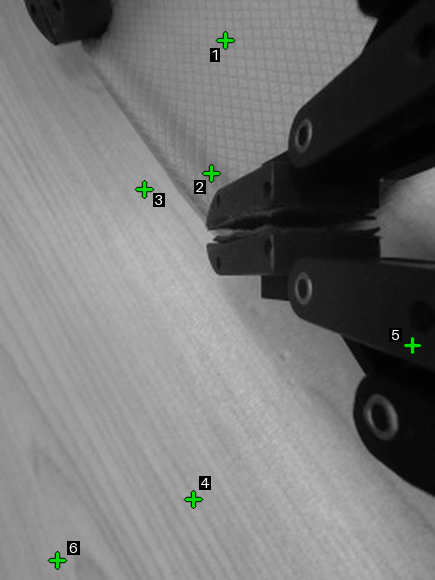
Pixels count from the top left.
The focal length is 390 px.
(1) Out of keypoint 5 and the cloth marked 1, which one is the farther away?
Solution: the cloth marked 1
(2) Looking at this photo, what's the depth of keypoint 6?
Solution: 13.0 centimetres
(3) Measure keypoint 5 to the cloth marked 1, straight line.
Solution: 11.7 centimetres
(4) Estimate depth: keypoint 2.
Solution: 10.7 centimetres
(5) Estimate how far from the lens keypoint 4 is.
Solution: 11.3 centimetres
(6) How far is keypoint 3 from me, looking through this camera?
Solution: 13.3 centimetres
